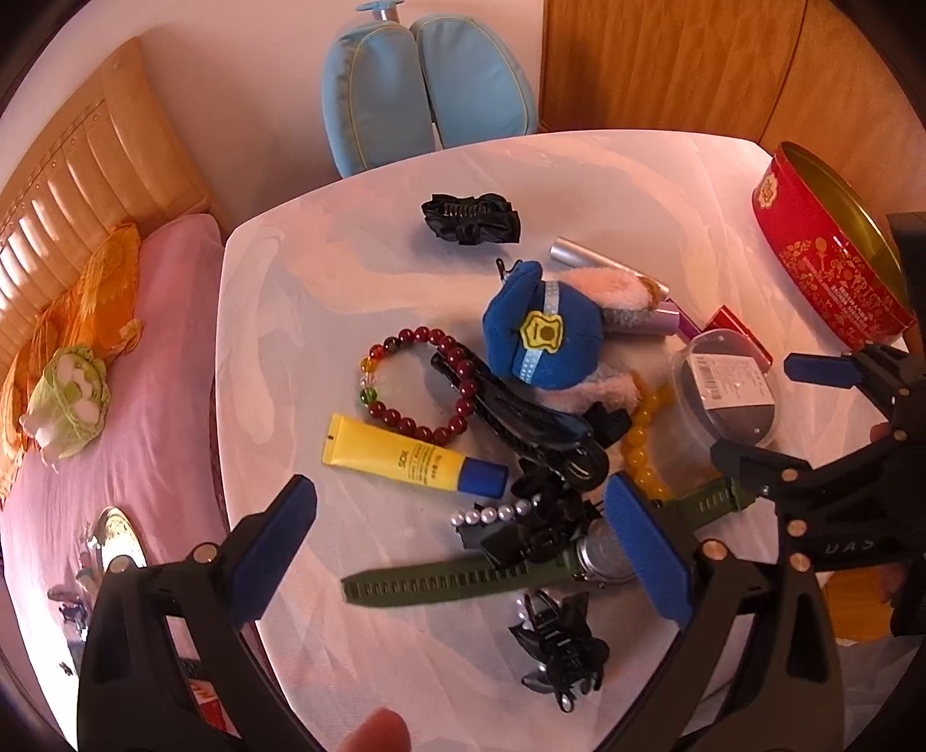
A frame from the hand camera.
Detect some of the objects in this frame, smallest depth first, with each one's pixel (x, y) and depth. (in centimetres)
- green strap watch: [711, 501]; 14.8 cm
- round clear plastic container: [723, 386]; 15.2 cm
- blue hat plush toy: [547, 335]; 15.6 cm
- green strap watch: [471, 577]; 15.7 cm
- yellow bead bracelet: [635, 454]; 17.0 cm
- yellow tube: [350, 443]; 18.2 cm
- silver tube: [664, 320]; 18.8 cm
- silver tube: [571, 254]; 21.8 cm
- black hair claw clip: [490, 217]; 21.9 cm

